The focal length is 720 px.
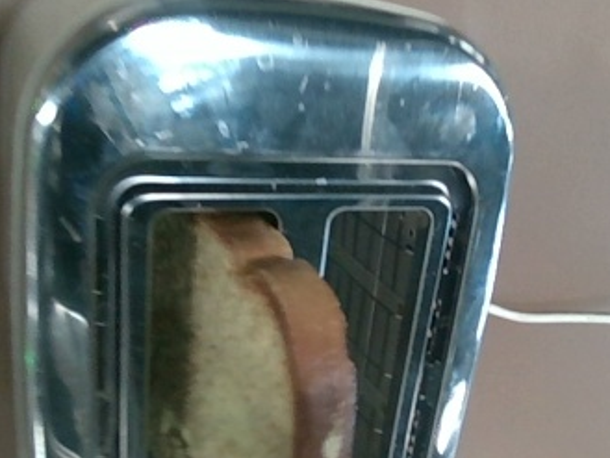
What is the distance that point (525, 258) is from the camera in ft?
1.63

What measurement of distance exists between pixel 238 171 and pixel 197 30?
3.8 centimetres

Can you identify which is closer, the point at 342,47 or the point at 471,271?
the point at 342,47

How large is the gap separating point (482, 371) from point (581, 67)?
223 mm

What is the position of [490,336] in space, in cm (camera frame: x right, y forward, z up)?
(13.5, 50.9, -7.8)

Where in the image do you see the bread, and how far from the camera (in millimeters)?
[245, 395], 191 millimeters

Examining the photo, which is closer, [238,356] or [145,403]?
[238,356]

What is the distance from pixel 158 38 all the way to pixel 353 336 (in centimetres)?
14.2

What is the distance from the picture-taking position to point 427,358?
0.26 metres

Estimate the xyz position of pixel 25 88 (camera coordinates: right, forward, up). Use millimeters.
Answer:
(-72, 194, 36)

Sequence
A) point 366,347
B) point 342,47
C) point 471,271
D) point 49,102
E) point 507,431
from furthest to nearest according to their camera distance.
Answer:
point 507,431, point 366,347, point 471,271, point 342,47, point 49,102

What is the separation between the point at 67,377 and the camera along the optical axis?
0.669 ft

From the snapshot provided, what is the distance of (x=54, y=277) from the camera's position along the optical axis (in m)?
0.19

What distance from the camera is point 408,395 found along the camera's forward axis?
10.25 inches

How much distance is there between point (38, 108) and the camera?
18.2 centimetres

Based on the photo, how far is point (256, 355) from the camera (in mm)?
187

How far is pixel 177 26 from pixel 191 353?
0.09 m

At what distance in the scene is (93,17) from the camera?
0.611 feet
